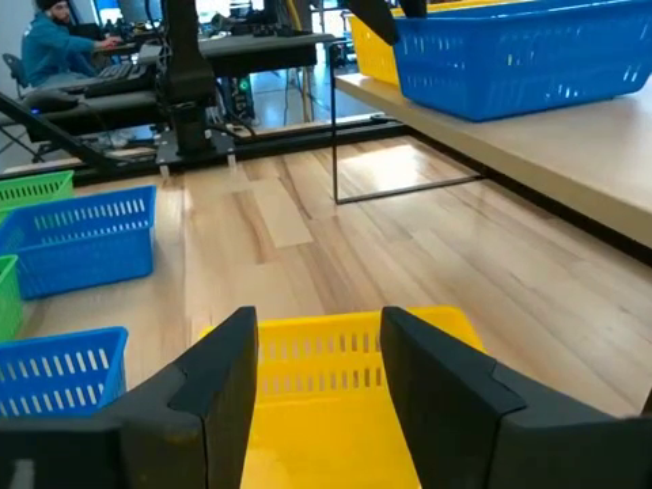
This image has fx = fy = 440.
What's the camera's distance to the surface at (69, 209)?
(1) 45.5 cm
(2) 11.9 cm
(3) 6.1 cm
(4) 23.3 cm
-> (1) 45.5 cm
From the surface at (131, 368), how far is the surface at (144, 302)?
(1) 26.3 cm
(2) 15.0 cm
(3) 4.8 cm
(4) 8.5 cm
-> (4) 8.5 cm
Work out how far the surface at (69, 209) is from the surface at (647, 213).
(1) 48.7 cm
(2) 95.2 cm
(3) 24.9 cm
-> (1) 48.7 cm
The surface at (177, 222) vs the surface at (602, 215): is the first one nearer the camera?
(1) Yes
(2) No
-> (2) No
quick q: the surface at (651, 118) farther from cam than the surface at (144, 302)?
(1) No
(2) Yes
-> (1) No
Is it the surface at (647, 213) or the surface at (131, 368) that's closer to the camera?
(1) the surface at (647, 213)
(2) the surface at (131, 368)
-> (1) the surface at (647, 213)
